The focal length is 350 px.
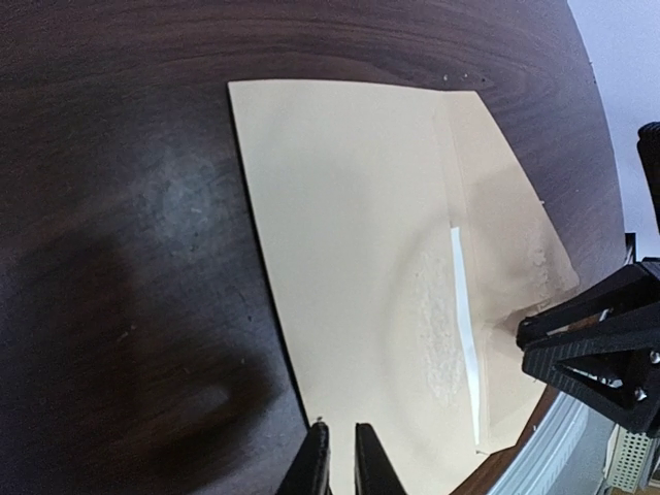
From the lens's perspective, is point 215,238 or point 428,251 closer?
point 215,238

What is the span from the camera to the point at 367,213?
12.9 centimetres

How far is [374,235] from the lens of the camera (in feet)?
0.431

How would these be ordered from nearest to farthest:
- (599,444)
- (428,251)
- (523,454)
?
(428,251), (523,454), (599,444)

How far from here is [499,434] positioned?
0.194 m

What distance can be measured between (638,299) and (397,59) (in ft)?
0.565

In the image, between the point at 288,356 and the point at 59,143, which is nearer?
the point at 59,143

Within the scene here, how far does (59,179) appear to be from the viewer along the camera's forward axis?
7.3cm

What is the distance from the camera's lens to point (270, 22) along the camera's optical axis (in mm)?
108

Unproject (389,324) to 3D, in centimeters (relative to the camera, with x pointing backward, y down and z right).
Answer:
(-13.5, 2.6, 2.0)

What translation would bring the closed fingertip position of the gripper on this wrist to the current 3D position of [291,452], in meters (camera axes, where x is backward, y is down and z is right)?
(-0.021, 0.019, -0.019)

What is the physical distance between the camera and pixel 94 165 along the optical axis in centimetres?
7.9

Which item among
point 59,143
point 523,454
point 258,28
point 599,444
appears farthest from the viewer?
point 599,444

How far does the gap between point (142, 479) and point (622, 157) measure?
678mm

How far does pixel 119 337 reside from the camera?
84 millimetres

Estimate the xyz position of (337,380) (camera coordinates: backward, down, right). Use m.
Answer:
(-0.122, 0.045, 0.000)

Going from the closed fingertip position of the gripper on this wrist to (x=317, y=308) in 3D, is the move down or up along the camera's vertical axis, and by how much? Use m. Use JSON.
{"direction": "up", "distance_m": 0.036}

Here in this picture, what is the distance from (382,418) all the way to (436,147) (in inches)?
4.90

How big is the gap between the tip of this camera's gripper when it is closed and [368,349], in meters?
0.042

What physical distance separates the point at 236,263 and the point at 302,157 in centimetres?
4.2

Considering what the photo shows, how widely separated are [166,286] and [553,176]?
279mm

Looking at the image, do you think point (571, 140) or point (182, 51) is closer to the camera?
point (182, 51)

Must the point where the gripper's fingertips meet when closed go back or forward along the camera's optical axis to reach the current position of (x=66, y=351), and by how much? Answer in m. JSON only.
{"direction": "back", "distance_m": 0.019}

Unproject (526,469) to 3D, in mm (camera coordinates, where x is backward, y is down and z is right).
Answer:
(-234, 185, 163)

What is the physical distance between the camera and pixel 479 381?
0.173 meters

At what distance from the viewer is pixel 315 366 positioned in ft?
0.384
